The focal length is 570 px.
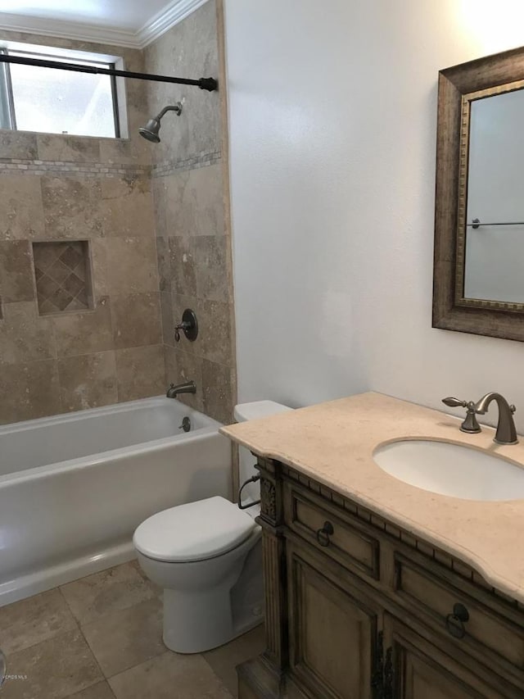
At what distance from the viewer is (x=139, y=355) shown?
3467 mm

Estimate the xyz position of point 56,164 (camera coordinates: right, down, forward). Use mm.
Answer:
(-1093, -987, 3029)

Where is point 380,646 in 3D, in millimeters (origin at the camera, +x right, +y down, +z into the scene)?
(266, 667, 1278)

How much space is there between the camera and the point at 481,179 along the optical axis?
1500 millimetres

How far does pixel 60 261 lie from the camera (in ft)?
10.7

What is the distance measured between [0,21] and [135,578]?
2743 mm

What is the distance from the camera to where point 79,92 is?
3.22m

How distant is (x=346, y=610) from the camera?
1.36m

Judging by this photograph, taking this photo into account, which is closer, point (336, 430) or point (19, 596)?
point (336, 430)

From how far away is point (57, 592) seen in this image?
7.89 feet

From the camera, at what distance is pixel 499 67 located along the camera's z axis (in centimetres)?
141

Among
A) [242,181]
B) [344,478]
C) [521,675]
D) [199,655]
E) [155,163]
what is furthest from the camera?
[155,163]

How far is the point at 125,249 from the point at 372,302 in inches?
73.9

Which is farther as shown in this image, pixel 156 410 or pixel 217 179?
pixel 156 410

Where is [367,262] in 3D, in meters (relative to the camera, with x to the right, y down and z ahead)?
(0.35, -0.29, 1.91)

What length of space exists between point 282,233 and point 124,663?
1.69m

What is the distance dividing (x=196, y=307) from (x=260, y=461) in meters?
1.60

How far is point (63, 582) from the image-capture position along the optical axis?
246cm

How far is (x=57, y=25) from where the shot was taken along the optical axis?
2910 mm

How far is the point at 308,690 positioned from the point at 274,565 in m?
0.34

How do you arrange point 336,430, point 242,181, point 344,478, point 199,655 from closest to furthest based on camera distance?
1. point 344,478
2. point 336,430
3. point 199,655
4. point 242,181

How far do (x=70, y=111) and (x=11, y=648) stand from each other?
2687 mm

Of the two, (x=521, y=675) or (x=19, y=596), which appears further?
(x=19, y=596)
